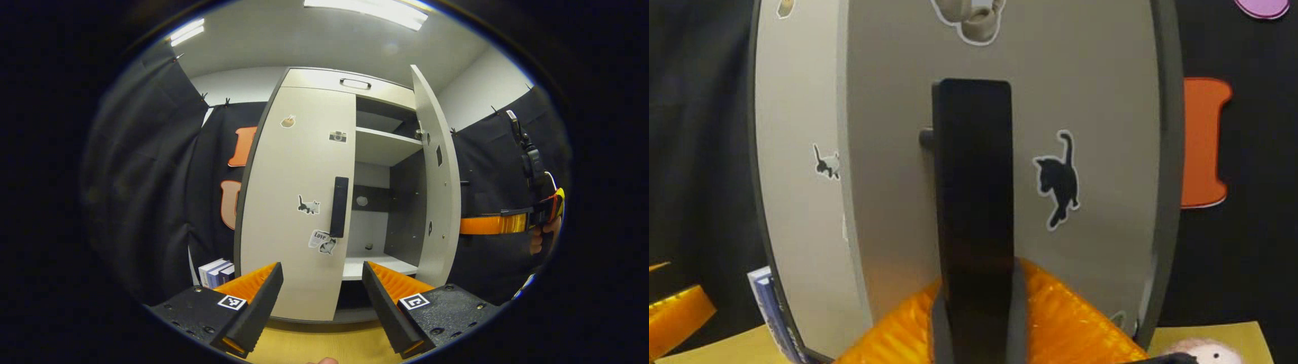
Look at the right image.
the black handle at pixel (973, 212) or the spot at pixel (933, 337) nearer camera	The spot at pixel (933, 337).
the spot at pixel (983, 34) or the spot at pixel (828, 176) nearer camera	The spot at pixel (983, 34).
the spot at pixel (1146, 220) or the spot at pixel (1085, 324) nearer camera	The spot at pixel (1085, 324).
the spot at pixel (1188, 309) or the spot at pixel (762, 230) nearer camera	The spot at pixel (762, 230).
